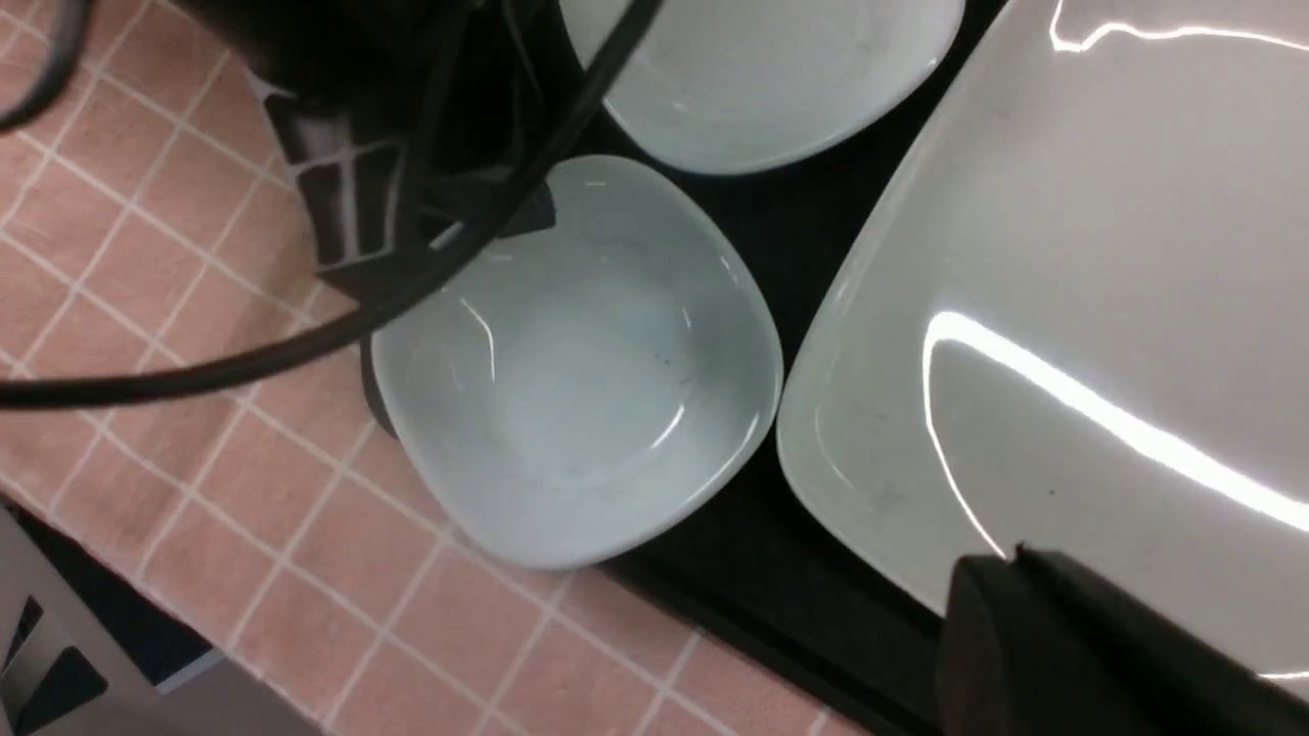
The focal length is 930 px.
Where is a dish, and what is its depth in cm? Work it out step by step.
Position in the image: (579, 374)
Endpoints: (445, 507), (728, 243)
Span in pixels = √((728 − 445)² + (507 − 243)²) = 387 px
Physical span ≈ 13.1 cm
Depth = focal length × physical span / span in pixels = 930 × 13.1 / 387 = 31.5 cm
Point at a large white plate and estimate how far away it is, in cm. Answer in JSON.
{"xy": [1047, 397], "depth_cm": 30.6}
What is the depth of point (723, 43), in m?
0.337
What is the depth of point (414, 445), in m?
0.320
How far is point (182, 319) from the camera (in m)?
0.363
